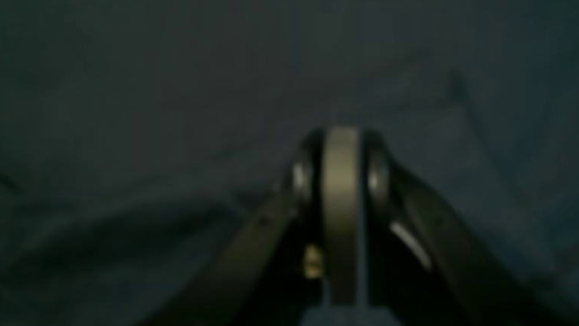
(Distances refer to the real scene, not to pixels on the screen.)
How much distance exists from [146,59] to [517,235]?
17.7 centimetres

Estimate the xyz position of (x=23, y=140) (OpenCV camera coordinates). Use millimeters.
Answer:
(-120, -9, 213)

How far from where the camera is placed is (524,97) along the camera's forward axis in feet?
0.513

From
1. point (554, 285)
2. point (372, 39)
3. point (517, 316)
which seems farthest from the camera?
point (372, 39)

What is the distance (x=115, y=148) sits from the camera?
200 mm

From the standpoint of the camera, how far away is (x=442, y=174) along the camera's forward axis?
15.9 cm

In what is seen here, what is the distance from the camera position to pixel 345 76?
17.7 cm

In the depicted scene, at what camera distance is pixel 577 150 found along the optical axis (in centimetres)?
14.7

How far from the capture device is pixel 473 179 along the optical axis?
156 mm

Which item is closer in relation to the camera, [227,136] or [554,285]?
[554,285]

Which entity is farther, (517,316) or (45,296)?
(45,296)

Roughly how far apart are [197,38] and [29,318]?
0.144 m

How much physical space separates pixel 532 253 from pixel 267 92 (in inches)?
4.99

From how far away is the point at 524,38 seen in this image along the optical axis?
0.526 ft

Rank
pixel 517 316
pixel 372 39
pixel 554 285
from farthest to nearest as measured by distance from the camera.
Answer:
pixel 372 39 > pixel 554 285 > pixel 517 316

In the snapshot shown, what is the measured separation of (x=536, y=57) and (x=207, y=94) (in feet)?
0.460

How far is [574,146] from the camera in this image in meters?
0.148

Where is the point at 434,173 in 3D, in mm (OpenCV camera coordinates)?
(58, 4, 160)

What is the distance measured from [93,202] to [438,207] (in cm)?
16.6

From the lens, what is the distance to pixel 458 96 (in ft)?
0.535

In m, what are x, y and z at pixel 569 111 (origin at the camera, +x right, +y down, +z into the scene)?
(0.111, -0.021, 0.151)

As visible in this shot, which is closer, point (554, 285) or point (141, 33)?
point (554, 285)
